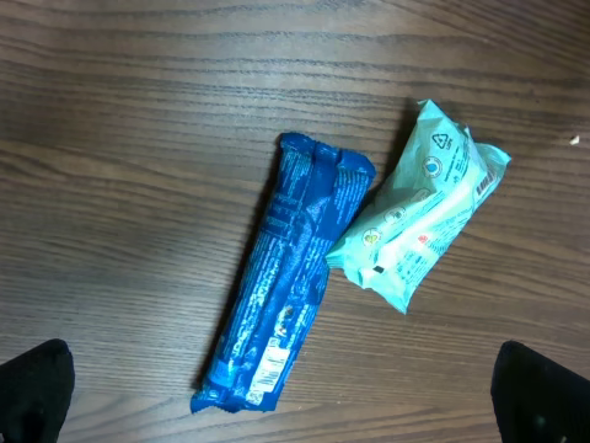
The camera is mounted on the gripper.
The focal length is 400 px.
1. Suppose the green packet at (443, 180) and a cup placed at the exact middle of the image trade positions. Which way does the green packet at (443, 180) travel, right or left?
Left.
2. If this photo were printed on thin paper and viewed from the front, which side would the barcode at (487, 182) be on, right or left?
Right.
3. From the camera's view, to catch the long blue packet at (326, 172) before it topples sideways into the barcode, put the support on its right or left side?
Right.
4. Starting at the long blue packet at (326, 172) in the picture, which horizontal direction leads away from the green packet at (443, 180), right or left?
Left.
